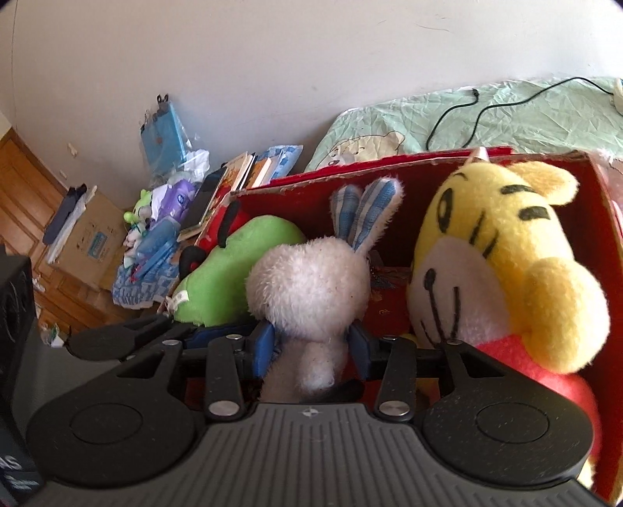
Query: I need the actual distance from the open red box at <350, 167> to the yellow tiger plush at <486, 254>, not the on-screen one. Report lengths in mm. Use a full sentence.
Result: The yellow tiger plush at <486, 254> lies at a distance from the open red box at <350, 167> of about 126 mm.
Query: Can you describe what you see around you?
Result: My gripper is in front of a red box holding soft toys, including a fluffy white rabbit, a yellow tiger and a green one. Behind it is a pale green sheet with a black cable on it, next to a plain light wall. On the left are bags, books, a brown cardboard box and something made of wood.
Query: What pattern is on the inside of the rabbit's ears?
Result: A blue and white plaid
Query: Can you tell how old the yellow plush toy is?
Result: No, I can't tell its age from the photo.
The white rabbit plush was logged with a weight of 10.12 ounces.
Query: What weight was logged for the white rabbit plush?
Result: 10.12 ounces
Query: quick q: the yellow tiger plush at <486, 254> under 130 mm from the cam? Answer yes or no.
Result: Yes
